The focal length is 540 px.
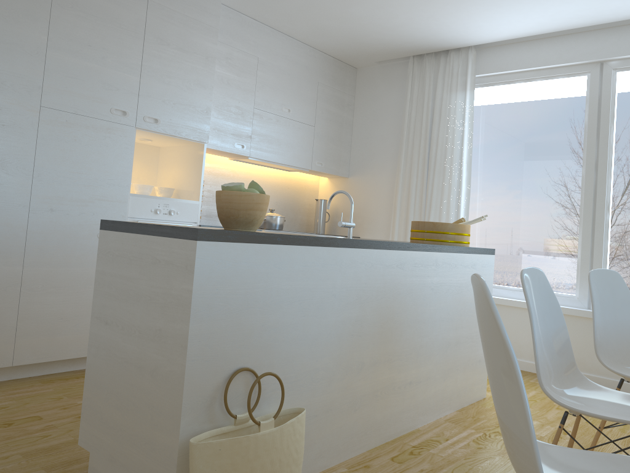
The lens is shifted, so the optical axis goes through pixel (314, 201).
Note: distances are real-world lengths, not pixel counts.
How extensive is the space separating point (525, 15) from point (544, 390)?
3.15 meters

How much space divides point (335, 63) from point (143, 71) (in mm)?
2352

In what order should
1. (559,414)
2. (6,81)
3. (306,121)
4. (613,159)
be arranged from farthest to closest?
(306,121) → (613,159) → (559,414) → (6,81)

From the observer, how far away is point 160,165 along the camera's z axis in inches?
170

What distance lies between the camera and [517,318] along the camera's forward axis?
4.41 meters

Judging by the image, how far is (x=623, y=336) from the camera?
2.57 m

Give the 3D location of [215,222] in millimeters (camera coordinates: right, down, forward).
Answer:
(-878, 176, 4812)

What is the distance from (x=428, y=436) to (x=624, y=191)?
256 centimetres

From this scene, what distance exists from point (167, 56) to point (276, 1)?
40.1 inches

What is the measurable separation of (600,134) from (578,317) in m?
1.41

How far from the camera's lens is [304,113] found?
5088 millimetres

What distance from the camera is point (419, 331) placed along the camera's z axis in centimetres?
280

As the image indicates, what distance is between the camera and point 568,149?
437cm

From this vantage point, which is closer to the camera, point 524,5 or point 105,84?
point 105,84

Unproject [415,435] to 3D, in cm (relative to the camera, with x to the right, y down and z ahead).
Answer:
(50, 116, 270)

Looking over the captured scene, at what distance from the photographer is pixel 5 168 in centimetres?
294

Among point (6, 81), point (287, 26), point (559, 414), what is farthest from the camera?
point (287, 26)

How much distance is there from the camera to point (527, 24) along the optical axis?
4234 millimetres

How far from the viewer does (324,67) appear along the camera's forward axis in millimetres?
5297

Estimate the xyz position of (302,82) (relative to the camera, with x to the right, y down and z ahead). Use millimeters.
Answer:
(-117, -1112, 5058)

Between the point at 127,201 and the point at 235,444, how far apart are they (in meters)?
2.20

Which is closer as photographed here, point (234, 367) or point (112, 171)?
point (234, 367)

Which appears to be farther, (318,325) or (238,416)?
(318,325)
